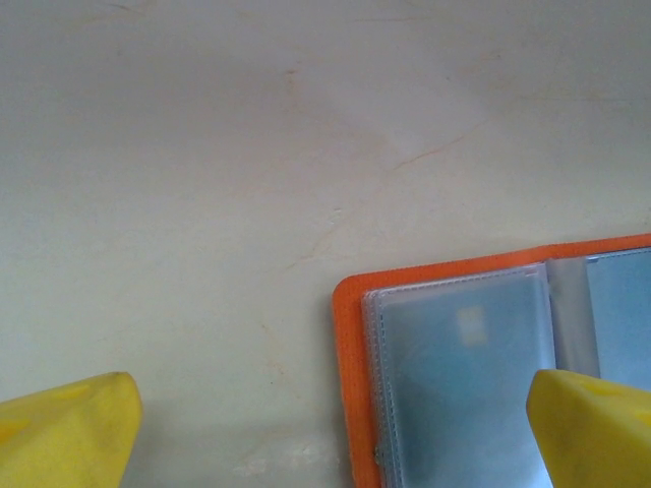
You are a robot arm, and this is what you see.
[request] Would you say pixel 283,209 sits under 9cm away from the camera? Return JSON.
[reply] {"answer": false}
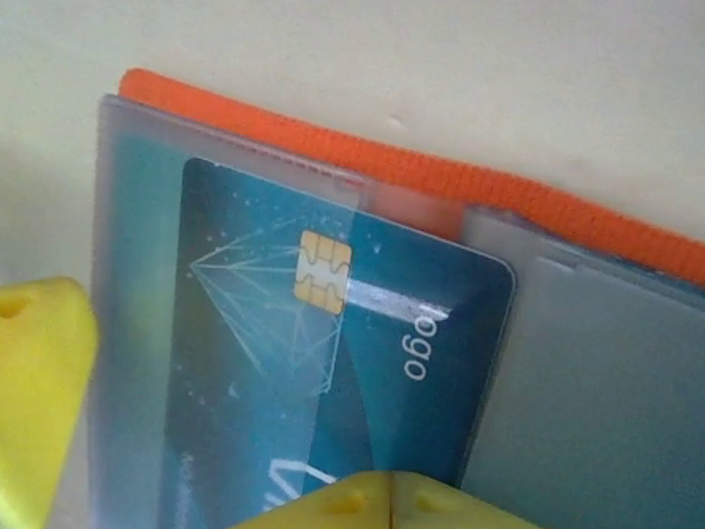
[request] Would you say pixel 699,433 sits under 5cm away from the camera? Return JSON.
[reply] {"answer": false}
